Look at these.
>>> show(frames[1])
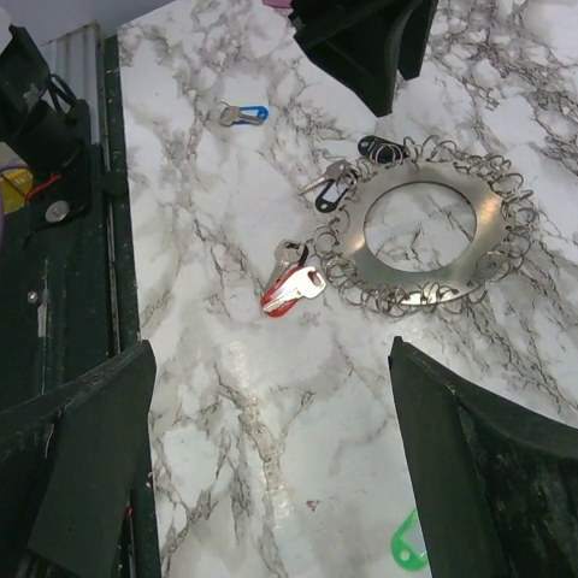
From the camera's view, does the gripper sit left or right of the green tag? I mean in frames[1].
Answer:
left
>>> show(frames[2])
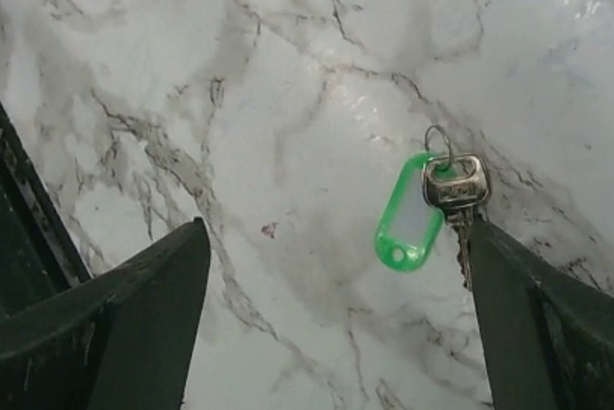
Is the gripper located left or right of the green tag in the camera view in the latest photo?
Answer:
left
